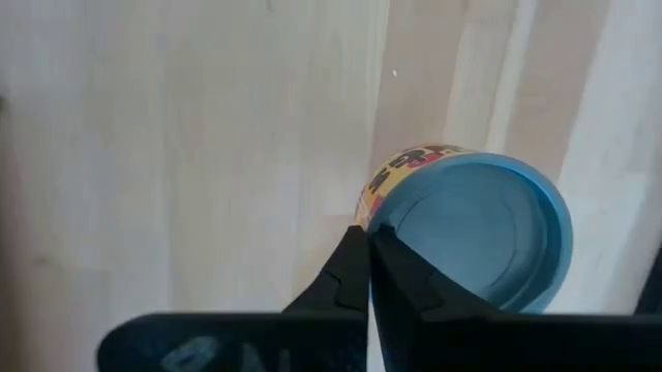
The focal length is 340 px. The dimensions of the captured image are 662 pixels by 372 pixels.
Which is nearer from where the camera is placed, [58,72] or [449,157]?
[449,157]

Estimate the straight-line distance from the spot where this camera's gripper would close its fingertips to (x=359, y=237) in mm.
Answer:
16

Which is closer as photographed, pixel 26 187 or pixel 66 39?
pixel 66 39

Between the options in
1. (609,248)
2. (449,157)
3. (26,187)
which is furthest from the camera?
(609,248)

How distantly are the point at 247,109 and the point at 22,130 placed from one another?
143mm

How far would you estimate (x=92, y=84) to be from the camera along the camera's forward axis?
0.205 meters

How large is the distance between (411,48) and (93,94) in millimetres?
200

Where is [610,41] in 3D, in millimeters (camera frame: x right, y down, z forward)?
(180, -92, 215)

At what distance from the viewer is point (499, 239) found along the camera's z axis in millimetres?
125

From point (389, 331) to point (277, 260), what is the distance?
181 millimetres

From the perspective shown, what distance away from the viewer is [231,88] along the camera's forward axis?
211mm

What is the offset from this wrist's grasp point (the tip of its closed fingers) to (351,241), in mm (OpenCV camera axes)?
(-5, -3, -18)

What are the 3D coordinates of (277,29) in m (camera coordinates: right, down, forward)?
(-0.032, -0.094, 0.203)

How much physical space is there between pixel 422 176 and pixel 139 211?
0.204m

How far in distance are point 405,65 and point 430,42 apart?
20 millimetres

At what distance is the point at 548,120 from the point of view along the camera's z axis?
0.228 metres

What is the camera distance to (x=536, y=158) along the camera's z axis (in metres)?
0.235

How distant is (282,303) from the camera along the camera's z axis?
257mm

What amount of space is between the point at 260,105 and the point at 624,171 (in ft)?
0.858

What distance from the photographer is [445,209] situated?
12.2cm

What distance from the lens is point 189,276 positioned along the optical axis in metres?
0.246

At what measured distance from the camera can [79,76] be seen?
8.02 inches

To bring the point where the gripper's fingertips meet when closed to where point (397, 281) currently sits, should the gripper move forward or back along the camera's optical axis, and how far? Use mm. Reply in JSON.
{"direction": "back", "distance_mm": 40}

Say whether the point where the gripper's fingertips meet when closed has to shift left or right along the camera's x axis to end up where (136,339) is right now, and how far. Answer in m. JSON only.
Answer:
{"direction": "left", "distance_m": 0.031}

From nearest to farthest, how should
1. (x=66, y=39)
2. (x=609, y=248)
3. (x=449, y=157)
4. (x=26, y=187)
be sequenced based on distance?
(x=449, y=157) → (x=66, y=39) → (x=26, y=187) → (x=609, y=248)

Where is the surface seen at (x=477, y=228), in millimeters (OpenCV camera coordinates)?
(54, 16, 124)
